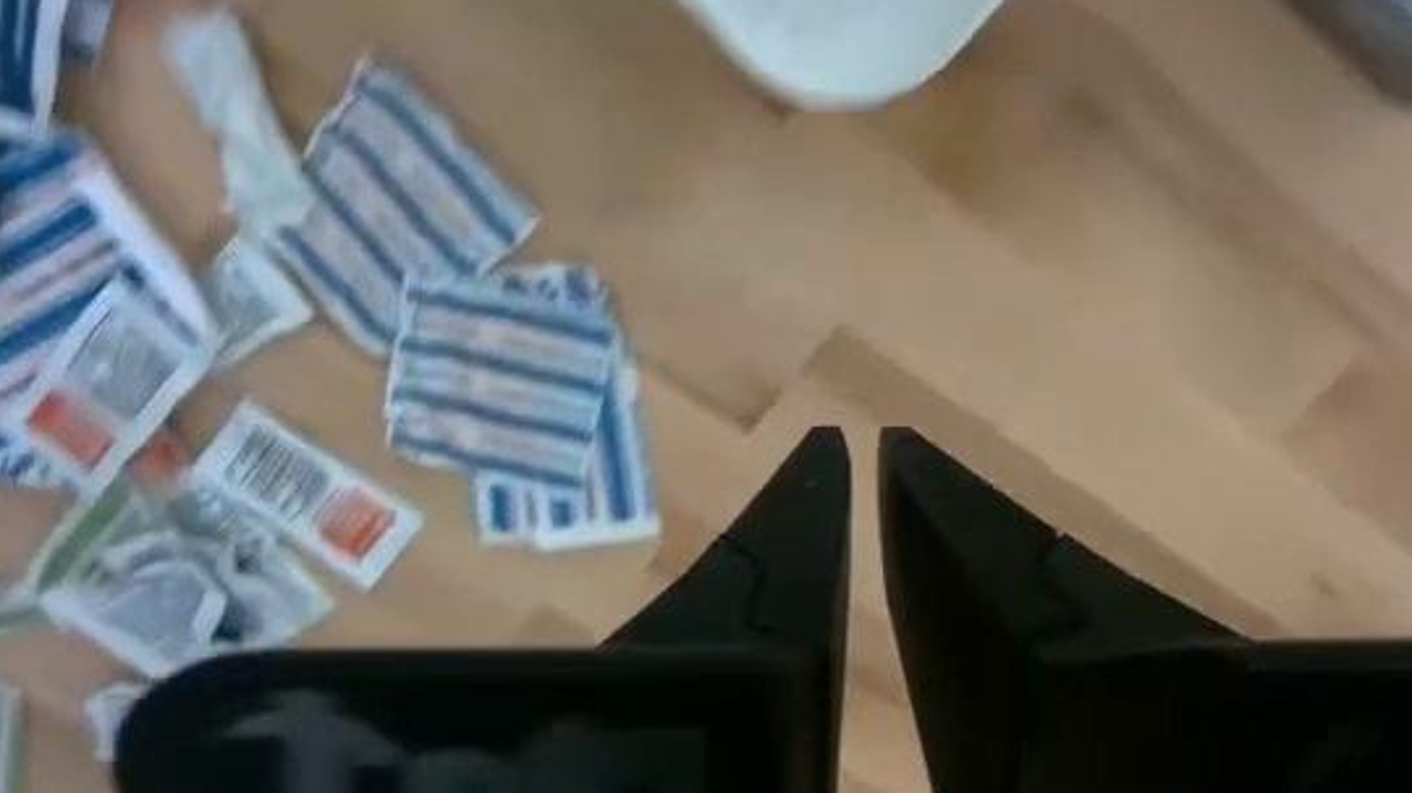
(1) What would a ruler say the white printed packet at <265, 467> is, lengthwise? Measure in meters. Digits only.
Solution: 0.062
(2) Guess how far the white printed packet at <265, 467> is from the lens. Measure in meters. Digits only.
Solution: 0.256
